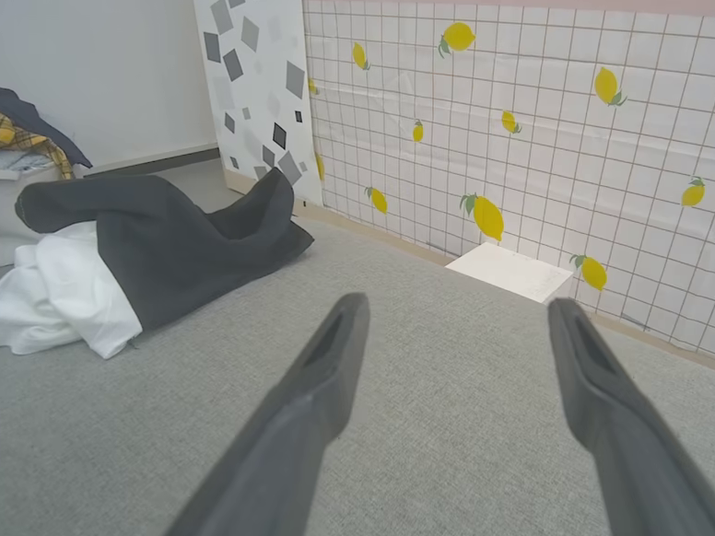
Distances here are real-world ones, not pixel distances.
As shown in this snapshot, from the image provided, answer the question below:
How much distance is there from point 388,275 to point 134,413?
232 mm

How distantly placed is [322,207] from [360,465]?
1.156 m

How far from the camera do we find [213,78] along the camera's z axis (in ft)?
4.961

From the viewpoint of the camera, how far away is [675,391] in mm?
275

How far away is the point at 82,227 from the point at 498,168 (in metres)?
0.721

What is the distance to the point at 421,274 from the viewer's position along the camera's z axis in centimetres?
44.7

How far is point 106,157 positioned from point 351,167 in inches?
44.13

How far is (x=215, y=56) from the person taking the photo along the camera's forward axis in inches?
57.33

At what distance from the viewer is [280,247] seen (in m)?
0.454

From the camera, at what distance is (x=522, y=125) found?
31.88 inches

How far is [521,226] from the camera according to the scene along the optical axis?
0.890 meters

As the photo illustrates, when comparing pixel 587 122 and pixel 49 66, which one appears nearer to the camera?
pixel 587 122

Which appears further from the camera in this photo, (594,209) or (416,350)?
(594,209)

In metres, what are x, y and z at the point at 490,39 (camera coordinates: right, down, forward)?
(0.241, -0.420, 0.796)

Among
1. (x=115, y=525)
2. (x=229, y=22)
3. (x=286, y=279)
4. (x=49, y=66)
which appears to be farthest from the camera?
(x=49, y=66)

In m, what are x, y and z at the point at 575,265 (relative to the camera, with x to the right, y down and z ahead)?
(0.423, -0.004, 0.829)

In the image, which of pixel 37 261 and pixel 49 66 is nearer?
pixel 37 261

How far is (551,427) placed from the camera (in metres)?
0.259

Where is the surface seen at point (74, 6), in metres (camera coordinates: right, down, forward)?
(-0.905, -0.843, 1.590)

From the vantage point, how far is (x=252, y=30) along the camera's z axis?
1282 millimetres

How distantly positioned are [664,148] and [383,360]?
0.613 metres

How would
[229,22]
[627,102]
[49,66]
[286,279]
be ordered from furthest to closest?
[49,66], [229,22], [627,102], [286,279]

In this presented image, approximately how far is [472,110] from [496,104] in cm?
5.6
